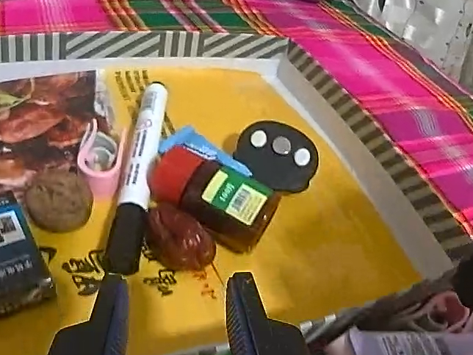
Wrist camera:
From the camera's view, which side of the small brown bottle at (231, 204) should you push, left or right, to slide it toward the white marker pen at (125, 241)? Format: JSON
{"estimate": "right"}
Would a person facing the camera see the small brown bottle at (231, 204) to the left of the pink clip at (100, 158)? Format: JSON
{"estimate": "yes"}
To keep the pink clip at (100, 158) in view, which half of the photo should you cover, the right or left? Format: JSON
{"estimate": "right"}
